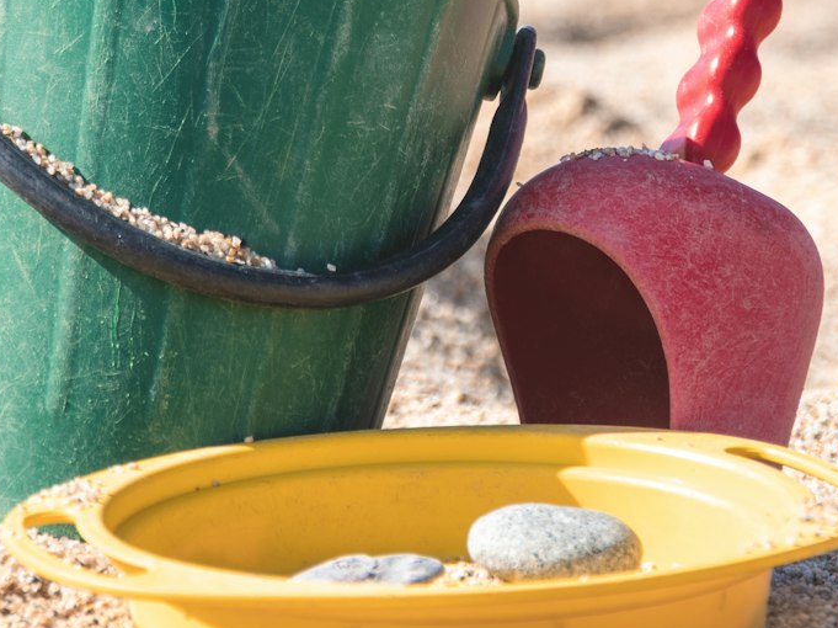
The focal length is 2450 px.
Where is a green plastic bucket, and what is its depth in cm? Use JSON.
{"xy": [169, 118], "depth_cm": 65.2}
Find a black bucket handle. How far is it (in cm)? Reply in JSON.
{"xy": [133, 239], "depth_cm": 64.2}
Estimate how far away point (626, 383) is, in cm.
80.2
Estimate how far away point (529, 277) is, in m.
0.801
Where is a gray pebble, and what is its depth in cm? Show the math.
Pixel: (551, 542)
Edges: (468, 539), (640, 546)
Size in the image = √((640 - 468)² + (546 - 539)²) = 172 px
True size ≈ 4.5 cm
Depth = focal length · true size / size in the image = 2450 · 4.5 / 172 = 64.1 cm
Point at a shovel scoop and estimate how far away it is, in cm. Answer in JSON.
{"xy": [668, 251], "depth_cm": 70.7}
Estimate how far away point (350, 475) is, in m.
0.684
